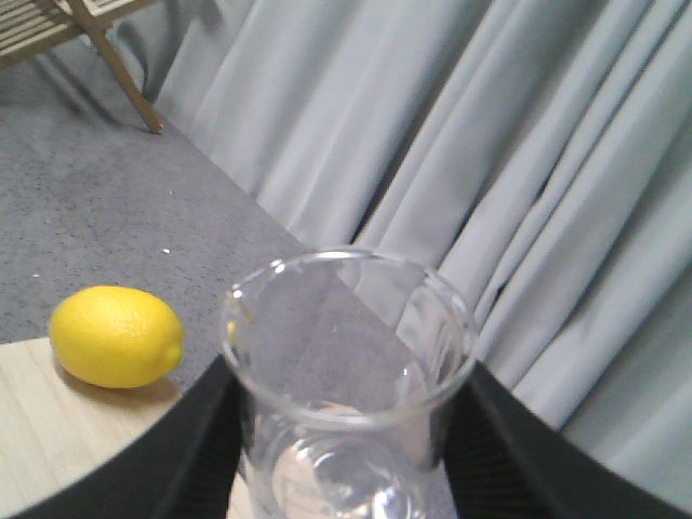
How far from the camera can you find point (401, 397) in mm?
128

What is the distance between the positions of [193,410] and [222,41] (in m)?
0.814

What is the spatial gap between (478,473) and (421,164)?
0.537 m

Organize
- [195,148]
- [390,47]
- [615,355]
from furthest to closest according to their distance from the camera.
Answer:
[195,148] > [390,47] > [615,355]

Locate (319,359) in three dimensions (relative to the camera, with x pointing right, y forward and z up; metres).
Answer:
(-0.007, 0.126, -0.027)

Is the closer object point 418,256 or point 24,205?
point 24,205

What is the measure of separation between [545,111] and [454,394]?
50.2cm

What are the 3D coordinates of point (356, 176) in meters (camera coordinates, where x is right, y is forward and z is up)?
(0.008, 0.675, 0.091)

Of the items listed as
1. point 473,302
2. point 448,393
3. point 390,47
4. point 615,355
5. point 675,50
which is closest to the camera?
point 448,393

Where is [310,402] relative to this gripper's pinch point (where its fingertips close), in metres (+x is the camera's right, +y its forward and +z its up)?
(-0.010, 0.012, -0.006)

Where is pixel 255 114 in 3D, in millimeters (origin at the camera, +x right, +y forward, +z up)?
(-138, 776, 196)

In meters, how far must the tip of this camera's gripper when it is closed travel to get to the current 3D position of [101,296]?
0.274

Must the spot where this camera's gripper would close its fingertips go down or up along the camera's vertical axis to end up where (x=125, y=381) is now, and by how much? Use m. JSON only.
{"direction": "down", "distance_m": 0.050}

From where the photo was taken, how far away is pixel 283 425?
0.302 ft

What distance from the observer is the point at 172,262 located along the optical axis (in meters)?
0.553

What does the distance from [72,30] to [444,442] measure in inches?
28.97

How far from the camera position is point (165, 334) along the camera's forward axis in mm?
339

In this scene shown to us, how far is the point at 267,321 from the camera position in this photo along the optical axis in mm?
113

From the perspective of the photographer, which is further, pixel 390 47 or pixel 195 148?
pixel 195 148

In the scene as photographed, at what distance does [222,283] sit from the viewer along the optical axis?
56.0 cm

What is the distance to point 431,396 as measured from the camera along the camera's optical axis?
8.8cm

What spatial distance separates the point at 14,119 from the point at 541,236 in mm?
634

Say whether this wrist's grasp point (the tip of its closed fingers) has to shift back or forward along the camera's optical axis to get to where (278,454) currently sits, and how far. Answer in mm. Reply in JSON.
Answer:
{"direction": "back", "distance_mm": 19}

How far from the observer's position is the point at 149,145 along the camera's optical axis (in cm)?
78.0

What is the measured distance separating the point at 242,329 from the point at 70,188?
0.563 meters

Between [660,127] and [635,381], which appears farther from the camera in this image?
[635,381]

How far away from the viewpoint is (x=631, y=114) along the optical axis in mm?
478
